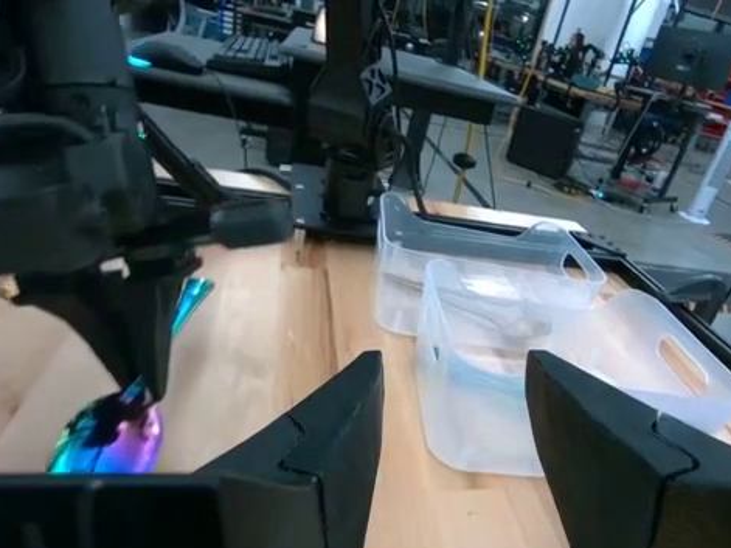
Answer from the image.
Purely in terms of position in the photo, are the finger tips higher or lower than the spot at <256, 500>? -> higher
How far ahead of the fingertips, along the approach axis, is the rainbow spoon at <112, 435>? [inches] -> 4.0 inches
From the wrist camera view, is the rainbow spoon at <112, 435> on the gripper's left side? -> yes
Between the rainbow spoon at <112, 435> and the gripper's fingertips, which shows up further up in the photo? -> the gripper's fingertips
